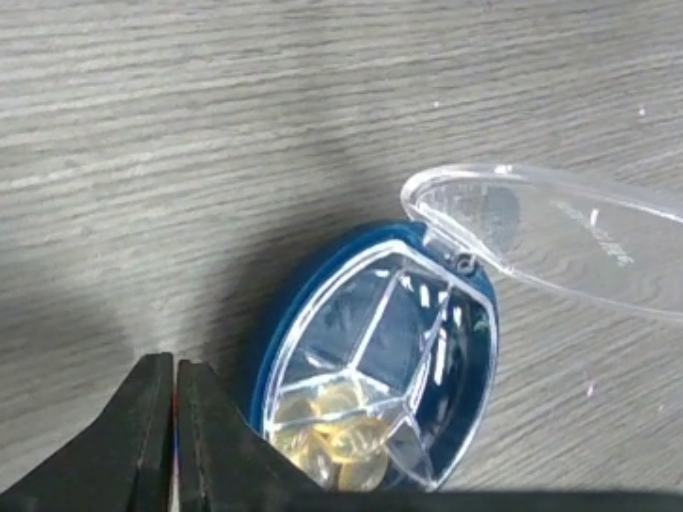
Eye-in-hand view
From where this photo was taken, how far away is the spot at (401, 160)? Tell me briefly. About 7.6 inches.
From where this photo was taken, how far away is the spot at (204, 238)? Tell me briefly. About 6.3 inches.
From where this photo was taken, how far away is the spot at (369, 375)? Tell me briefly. About 7.6 inches.
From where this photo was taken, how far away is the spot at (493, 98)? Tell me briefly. About 8.3 inches.
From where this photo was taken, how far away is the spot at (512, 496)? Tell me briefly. About 1.4 inches.
